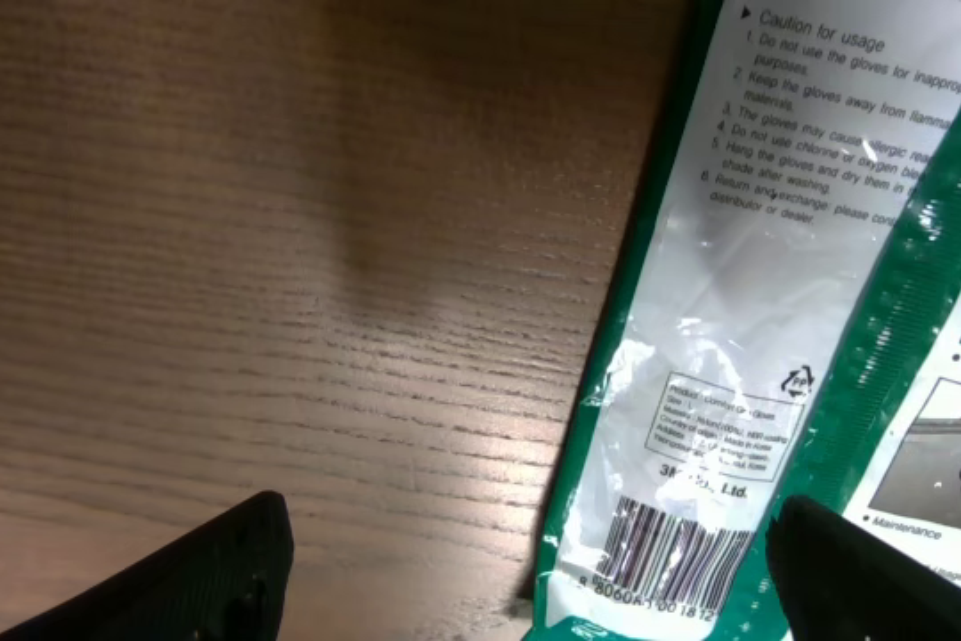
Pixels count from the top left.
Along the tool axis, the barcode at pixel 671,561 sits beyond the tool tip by 42 mm.
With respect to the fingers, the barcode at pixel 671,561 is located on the right.
